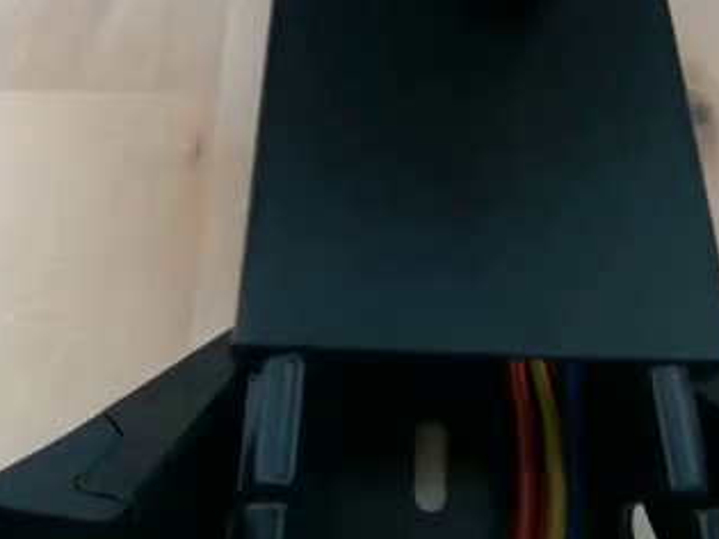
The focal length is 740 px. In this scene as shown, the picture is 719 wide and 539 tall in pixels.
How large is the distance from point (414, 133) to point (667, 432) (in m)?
0.042

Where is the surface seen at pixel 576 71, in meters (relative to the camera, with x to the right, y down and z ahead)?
(0.026, -0.024, 0.088)

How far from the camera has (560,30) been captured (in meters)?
0.090

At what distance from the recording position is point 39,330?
12.3cm

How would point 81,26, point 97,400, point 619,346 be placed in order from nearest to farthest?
1. point 619,346
2. point 97,400
3. point 81,26

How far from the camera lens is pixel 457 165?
0.271 ft

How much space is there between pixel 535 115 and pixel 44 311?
3.39 inches

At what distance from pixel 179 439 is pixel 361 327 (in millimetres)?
21

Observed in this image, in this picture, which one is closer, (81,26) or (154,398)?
(154,398)

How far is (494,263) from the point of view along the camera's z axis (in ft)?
0.258

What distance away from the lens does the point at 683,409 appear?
7.4 centimetres

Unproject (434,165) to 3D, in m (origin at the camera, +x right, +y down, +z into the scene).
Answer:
(0.009, -0.012, 0.082)

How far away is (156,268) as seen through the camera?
0.418 ft

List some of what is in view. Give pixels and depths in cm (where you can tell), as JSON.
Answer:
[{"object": "flat black lid", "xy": [482, 158], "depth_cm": 8.3}, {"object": "cables", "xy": [537, 515]}]

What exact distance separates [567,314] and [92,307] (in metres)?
0.081

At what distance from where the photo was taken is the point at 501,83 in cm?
8.7

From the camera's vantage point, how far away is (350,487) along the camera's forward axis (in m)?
0.091

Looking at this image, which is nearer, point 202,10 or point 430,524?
point 430,524
